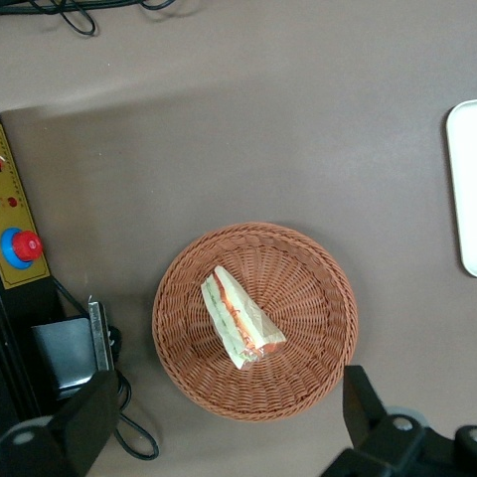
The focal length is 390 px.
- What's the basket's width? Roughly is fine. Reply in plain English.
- Around 29 centimeters across.
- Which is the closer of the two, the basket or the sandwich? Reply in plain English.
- The sandwich is in front.
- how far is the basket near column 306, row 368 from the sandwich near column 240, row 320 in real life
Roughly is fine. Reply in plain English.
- Close to 16 centimeters.
